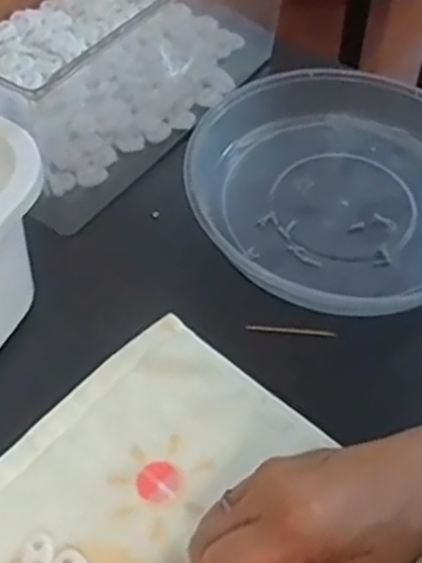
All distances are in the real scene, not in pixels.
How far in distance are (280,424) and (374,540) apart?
129 millimetres

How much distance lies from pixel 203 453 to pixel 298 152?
0.898 feet

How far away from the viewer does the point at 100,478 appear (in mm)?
426

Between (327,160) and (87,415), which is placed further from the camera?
(327,160)

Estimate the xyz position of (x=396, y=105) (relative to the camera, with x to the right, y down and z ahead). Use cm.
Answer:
(15.4, -14.7, 59.2)

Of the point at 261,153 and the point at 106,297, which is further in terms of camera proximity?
the point at 261,153

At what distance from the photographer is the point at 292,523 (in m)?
0.312

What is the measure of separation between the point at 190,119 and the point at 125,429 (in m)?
0.272

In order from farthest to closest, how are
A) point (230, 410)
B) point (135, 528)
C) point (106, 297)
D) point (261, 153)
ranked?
point (261, 153), point (106, 297), point (230, 410), point (135, 528)

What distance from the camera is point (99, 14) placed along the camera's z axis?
642 millimetres

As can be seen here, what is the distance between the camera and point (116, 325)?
1.756ft

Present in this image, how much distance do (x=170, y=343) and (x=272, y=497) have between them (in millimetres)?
166

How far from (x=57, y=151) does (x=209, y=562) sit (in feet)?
1.137

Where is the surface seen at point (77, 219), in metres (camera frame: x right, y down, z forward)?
(-0.094, -0.045, 0.541)

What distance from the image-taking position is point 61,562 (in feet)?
1.293

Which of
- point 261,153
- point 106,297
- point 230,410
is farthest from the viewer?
point 261,153

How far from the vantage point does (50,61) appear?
0.607m

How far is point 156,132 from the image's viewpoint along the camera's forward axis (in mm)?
595

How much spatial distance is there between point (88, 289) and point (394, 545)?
0.290 meters

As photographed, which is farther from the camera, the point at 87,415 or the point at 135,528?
the point at 87,415

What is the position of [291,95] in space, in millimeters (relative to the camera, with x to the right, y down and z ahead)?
(68, -156, 606)

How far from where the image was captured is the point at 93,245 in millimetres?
537

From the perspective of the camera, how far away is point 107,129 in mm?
585
